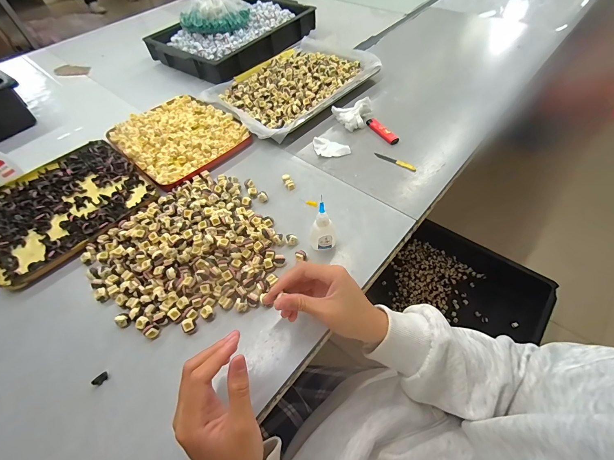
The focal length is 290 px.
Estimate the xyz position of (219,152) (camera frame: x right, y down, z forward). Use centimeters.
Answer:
(-16.0, -14.4, 54.3)

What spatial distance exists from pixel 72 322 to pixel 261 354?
25.1 centimetres

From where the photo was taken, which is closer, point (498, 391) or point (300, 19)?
point (498, 391)

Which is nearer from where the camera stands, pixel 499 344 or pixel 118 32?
pixel 499 344

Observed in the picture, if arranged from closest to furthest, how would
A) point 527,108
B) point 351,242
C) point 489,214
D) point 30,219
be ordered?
1. point 351,242
2. point 30,219
3. point 527,108
4. point 489,214

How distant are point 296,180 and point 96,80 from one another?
68.7cm

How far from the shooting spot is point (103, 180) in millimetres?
523

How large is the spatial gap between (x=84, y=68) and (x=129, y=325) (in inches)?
32.52

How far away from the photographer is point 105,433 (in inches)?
11.69

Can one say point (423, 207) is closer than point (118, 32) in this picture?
Yes

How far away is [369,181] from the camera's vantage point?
0.495m

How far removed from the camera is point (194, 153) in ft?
1.796

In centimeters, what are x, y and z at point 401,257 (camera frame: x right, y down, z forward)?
(35.5, 10.4, 109.7)

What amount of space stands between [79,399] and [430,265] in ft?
3.328

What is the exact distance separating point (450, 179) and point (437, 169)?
2.7 cm

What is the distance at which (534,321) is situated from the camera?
933 mm

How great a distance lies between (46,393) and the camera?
0.321 m

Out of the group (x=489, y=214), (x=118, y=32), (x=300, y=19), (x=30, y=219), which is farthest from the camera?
(x=489, y=214)

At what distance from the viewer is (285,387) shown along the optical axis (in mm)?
323

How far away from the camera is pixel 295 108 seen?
1.946ft

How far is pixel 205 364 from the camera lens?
0.800ft

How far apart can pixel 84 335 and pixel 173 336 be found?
0.115m

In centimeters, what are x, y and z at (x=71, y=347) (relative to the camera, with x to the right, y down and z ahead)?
(-28.7, 14.3, 36.0)
